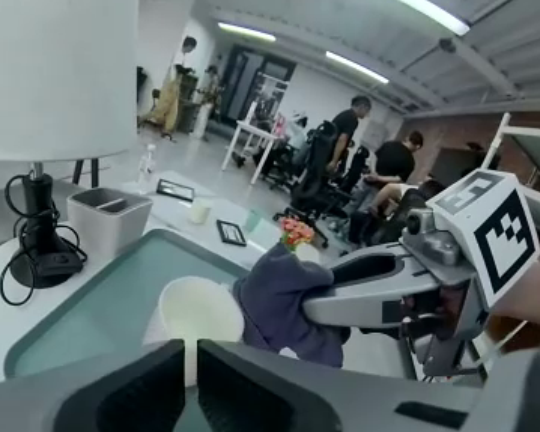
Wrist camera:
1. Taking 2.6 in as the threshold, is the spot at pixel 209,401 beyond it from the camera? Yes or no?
Yes.
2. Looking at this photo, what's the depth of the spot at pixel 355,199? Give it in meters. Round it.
2.94 m, roughly.
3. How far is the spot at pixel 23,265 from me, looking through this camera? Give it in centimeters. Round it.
Depth: 17 cm.
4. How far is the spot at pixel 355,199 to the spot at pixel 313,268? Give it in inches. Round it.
Approximately 117 in.
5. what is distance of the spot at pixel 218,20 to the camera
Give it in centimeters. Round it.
That's 374 cm.
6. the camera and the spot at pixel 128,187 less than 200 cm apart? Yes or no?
Yes.
